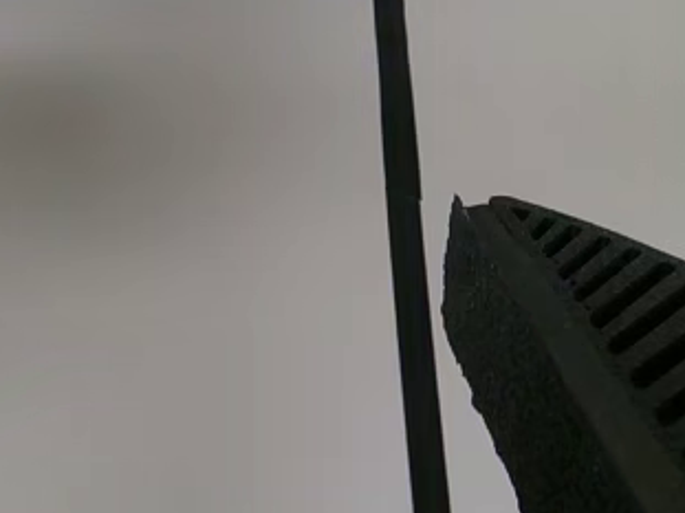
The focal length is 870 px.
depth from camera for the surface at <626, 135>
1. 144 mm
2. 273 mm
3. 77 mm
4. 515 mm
4

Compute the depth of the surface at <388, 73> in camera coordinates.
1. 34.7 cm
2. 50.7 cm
2

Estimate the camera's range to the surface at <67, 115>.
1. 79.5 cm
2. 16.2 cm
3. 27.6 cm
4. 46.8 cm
4

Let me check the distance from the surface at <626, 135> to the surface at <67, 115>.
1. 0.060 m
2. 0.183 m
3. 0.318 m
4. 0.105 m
3

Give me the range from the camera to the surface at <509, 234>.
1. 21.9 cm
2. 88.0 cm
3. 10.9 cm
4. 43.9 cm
3

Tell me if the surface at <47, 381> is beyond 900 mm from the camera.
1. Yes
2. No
2

